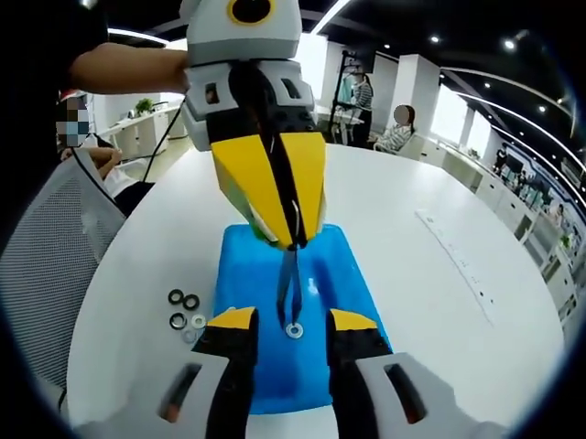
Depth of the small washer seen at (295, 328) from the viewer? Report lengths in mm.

161

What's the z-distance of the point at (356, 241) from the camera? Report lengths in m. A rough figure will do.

0.27

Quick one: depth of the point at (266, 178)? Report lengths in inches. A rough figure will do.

3

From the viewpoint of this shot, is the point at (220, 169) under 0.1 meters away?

Yep.

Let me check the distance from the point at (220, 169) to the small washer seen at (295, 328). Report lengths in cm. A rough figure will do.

15

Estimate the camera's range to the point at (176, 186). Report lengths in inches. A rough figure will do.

14

